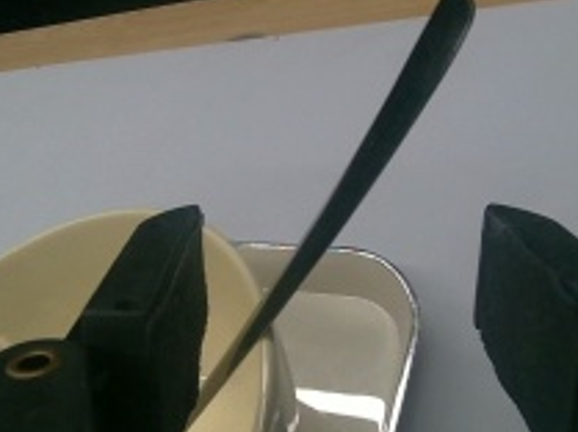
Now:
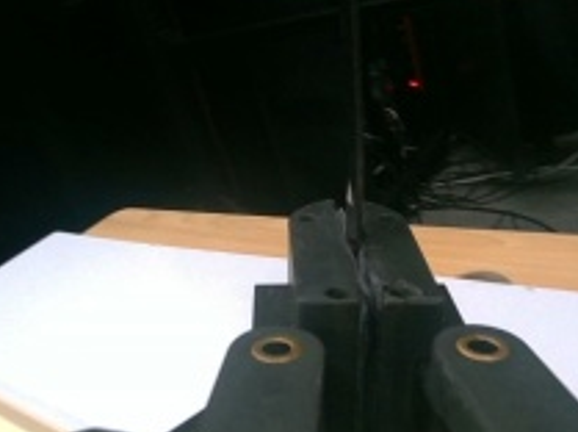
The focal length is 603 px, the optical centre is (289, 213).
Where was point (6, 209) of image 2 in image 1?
out of view
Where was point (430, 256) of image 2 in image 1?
[190, 31]
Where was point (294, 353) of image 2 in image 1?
on the gripper
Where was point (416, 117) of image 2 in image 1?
out of view
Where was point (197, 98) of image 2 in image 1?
out of view
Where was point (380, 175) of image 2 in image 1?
out of view
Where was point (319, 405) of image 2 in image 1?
on the gripper
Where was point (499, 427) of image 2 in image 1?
on the gripper
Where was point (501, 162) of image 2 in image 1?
out of view
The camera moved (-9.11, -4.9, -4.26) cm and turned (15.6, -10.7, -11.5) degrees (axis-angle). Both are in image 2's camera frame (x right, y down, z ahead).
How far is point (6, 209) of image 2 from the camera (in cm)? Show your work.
In image 1: out of view, so can't triangulate
Depth by eye ~ 131.1 cm
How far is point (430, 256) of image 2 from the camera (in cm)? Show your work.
In image 1: (190, 31)
Lens distortion: small
Corrected for the turn = (190, 31) rotated by (-15.6, 10.7, 11.5) degrees = (325, 197)
Shift in x = 325 - 430 = -105 px
Pixels from centre = 325 - 289 = 36 px
Depth = (focal length * move right - pixels from centre * move ahead) / shift = (603 * (-9.11) - 36 * (-4.26)) / (-105) = (-5493.33 - (-153.36)) / (-105) = -5339.97 / (-105) = 50.9 cm
